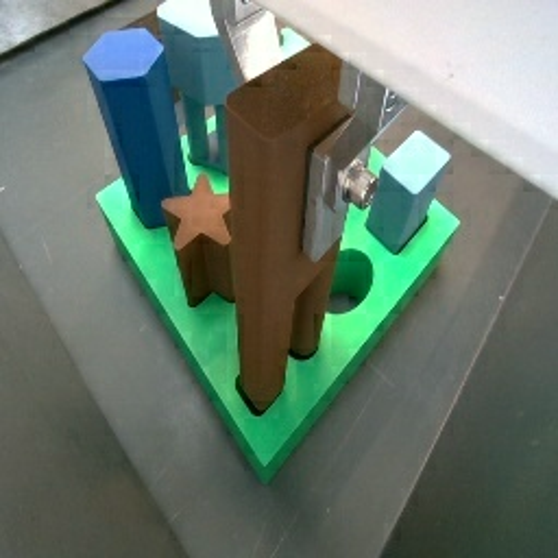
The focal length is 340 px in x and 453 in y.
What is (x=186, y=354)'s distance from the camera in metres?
0.27

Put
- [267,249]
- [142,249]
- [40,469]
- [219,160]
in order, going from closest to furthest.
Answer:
1. [267,249]
2. [40,469]
3. [142,249]
4. [219,160]

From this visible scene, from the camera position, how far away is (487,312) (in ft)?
1.04

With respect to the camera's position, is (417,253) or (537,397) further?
(417,253)

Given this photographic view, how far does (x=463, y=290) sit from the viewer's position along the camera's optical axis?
0.33 metres

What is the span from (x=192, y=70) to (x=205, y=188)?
0.231 ft

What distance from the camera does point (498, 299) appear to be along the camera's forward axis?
32.5 cm

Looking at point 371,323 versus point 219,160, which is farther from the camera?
point 219,160

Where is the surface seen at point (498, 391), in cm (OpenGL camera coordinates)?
(16.2, -5.9, -24.3)

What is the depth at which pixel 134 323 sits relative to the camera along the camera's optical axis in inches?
12.03

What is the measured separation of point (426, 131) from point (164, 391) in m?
0.39

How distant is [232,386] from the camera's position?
0.23 m

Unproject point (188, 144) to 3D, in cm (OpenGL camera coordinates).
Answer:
(-7.7, 9.4, -31.3)

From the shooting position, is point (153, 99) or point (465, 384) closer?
point (153, 99)

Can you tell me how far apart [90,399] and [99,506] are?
0.07m

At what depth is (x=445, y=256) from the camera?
346mm

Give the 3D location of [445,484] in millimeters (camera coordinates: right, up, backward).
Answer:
(115, -102, -225)

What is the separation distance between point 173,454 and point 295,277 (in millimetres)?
162

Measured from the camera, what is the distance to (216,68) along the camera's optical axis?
0.25 metres

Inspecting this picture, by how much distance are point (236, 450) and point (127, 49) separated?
225 millimetres

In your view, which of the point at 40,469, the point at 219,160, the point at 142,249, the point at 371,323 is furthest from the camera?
the point at 219,160

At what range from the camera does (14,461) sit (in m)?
0.20

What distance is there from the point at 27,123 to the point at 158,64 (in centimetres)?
31.2
